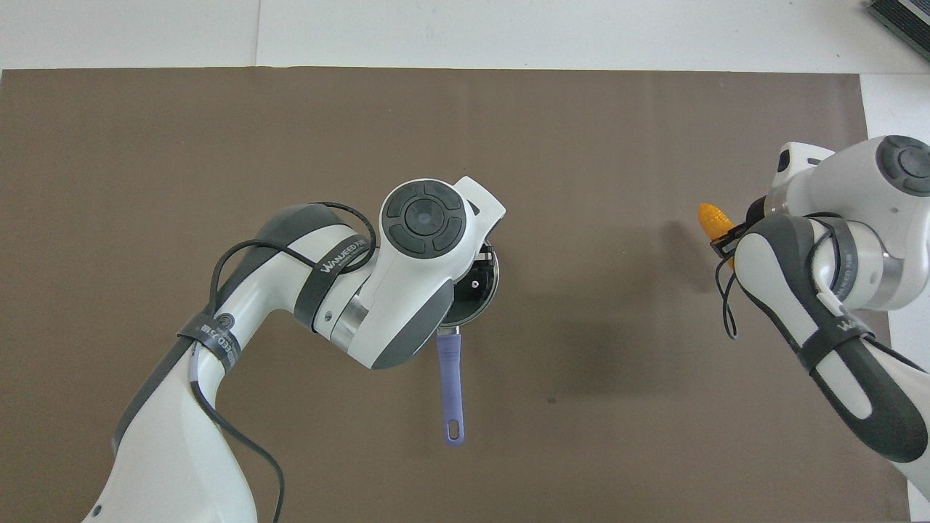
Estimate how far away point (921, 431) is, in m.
0.380
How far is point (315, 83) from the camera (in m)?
0.924
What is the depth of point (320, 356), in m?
0.856
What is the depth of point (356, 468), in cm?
82.6
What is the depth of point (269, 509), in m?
0.818
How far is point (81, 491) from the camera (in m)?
0.813
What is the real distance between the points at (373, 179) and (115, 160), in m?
0.466
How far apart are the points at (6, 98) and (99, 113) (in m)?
0.179
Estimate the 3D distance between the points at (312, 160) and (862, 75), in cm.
103.8
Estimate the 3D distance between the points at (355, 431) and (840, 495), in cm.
82.0
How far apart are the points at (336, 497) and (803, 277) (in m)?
0.741
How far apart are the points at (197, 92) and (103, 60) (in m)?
0.191
